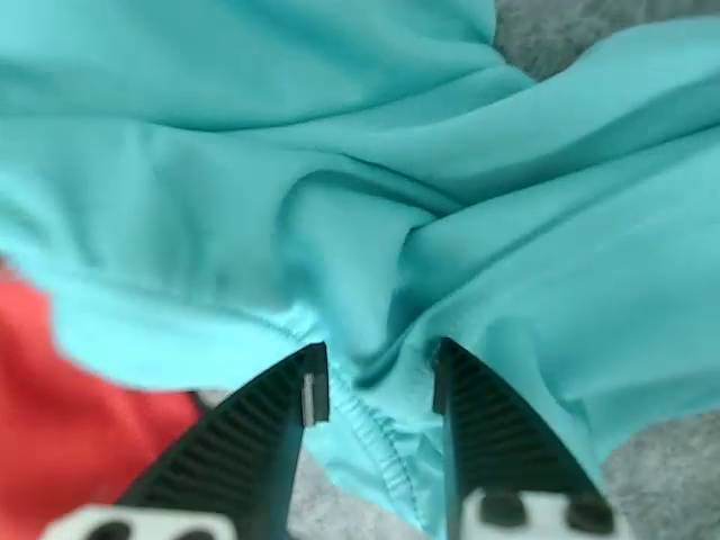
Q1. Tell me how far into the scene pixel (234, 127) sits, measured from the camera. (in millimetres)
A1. 120 millimetres

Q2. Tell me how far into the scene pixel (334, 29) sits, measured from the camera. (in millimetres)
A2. 112 millimetres

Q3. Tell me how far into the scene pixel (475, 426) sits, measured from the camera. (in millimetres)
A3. 98 millimetres

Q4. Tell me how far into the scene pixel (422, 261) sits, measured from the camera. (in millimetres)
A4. 132 millimetres

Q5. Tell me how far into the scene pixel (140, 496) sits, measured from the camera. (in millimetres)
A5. 78 millimetres

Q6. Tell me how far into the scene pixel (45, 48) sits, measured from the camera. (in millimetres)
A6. 110 millimetres

